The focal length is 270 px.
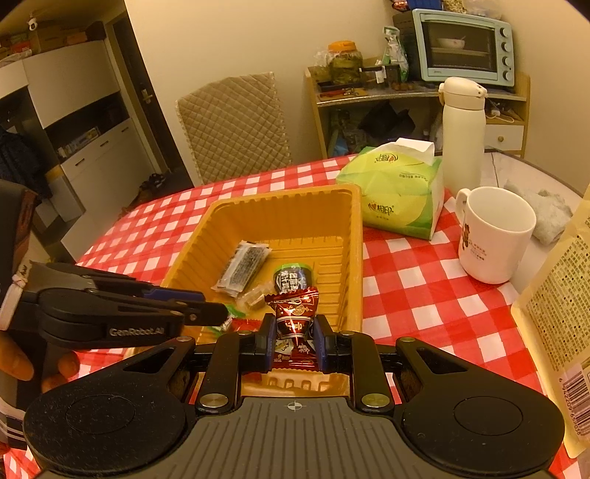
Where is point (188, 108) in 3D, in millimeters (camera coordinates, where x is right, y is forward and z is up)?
(-448, 973, 616)

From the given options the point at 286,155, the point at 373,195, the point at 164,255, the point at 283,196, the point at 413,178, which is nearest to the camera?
the point at 413,178

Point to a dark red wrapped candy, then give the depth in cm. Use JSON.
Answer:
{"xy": [295, 317], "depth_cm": 14.0}

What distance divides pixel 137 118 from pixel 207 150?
2.220 metres

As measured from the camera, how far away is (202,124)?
3.355 feet

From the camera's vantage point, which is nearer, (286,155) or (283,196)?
(283,196)

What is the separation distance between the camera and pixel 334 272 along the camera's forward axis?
328mm

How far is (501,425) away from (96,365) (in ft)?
1.402

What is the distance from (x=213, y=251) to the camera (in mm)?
362

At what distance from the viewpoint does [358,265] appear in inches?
9.38

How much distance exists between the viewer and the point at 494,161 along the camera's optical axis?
1.460 ft

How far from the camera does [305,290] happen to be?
15.4 centimetres

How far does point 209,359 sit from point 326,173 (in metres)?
0.485

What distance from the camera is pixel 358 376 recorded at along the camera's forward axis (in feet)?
0.222

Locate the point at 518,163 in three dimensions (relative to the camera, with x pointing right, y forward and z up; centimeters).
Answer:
(48.0, 42.3, 19.8)

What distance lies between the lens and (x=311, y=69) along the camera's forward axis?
39.55 inches

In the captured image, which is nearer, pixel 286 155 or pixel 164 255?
pixel 164 255

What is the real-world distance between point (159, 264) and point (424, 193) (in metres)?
0.412
